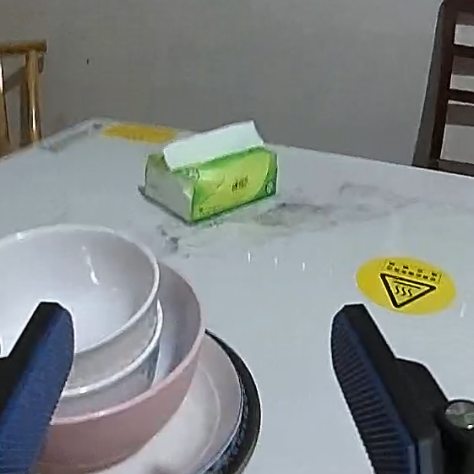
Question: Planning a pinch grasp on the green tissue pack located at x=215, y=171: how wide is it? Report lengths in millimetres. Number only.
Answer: 95

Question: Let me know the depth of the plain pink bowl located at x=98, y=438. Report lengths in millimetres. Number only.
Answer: 209

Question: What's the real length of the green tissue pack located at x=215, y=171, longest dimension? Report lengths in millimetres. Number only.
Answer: 162

